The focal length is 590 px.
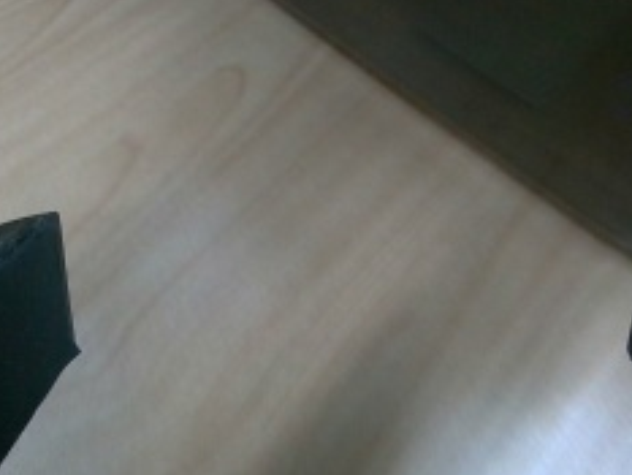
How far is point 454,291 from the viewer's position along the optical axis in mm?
160

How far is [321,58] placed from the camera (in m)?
0.192

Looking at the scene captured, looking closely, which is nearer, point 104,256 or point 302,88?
point 104,256

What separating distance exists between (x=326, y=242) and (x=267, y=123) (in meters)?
0.043

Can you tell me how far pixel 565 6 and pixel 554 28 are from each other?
13 mm

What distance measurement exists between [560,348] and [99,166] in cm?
13.6

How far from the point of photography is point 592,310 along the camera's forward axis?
0.532ft

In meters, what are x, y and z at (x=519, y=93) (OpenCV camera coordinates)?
(0.067, -0.047, 0.194)

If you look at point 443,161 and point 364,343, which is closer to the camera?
point 364,343

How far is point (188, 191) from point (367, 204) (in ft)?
0.168

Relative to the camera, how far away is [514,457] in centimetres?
14.3

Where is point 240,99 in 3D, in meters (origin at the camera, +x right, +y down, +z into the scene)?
(-0.024, -0.043, 0.181)

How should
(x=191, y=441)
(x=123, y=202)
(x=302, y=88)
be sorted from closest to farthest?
(x=191, y=441) < (x=123, y=202) < (x=302, y=88)

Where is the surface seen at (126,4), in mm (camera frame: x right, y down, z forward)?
(-65, -80, 195)

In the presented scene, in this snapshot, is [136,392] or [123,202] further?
[123,202]

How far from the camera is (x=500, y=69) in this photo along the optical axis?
0.650ft

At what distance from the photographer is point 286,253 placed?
16.0 centimetres

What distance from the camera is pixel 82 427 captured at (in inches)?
5.32

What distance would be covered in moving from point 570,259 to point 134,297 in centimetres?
12.0

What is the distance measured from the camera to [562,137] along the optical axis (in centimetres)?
18.8

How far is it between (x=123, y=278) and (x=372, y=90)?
0.317 feet

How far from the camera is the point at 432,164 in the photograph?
178mm

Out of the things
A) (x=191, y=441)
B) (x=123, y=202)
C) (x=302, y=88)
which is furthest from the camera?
(x=302, y=88)
